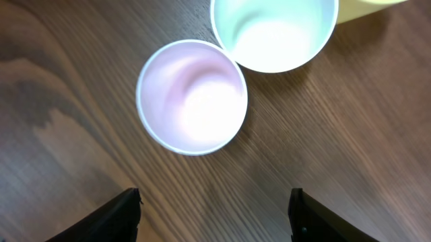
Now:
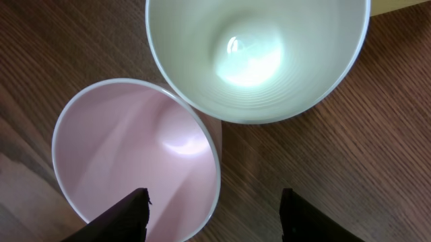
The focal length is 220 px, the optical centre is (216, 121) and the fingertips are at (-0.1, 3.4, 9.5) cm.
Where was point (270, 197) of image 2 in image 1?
[268, 152]
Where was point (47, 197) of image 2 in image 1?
[90, 148]
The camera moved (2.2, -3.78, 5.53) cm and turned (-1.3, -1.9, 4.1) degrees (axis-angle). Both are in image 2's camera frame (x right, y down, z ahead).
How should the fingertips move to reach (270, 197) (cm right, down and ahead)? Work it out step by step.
Same point in image 1: (268, 152)
Lens distortion: small
With the camera's turn undone = (268, 152) rotated by (1.3, 1.9, -4.1) degrees = (278, 143)
Shift in y = 143 - 197 = -54 px
Pixels from centre = 143 - 121 = 22 px
Depth = (focal length * move down - pixels from centre * move ahead) / shift = (220 * (-3.78) - 22 * 5.53) / (-54) = (-831.6 - 121.66) / (-54) = -953.26 / (-54) = 17.7 cm
Right of the camera = (x - centre x) * depth / focal length = (270 - 216) * 17.7 / 220 = 4.3 cm
Down from the camera = (y - centre y) * depth / focal length = (197 - 121) * 17.7 / 220 = 6.1 cm
Offset = (right, down, depth) - fingertips = (4.3, 6.1, 17.7) - (-0.1, 3.4, 9.5) = (4.4, 2.7, 8.2) cm
If I closed now, would that point be between the fingertips? no
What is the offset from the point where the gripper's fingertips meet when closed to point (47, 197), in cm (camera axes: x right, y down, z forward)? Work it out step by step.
Same point in image 1: (90, 148)
Lens distortion: small
With the camera's turn undone = (90, 148) rotated by (1.3, 1.9, -4.1) degrees = (102, 151)
Shift in x = 102 - 47 = 55 px
Pixels from centre = 102 - 216 = -114 px
Depth = (focal length * move right - pixels from centre * move ahead) / shift = (220 * 2.2 - (-114) * 5.53) / 55 = (484 - (-630.42)) / 55 = 1114.42 / 55 = 20.3 cm
Right of the camera ~ -15.8 cm
Down from the camera ~ 7.2 cm
Offset = (right, down, depth) - fingertips = (-15.8, 7.2, 20.3) - (-0.1, 3.4, 9.5) = (-15.7, 3.8, 10.8) cm
If I closed now, would that point be between the fingertips? no
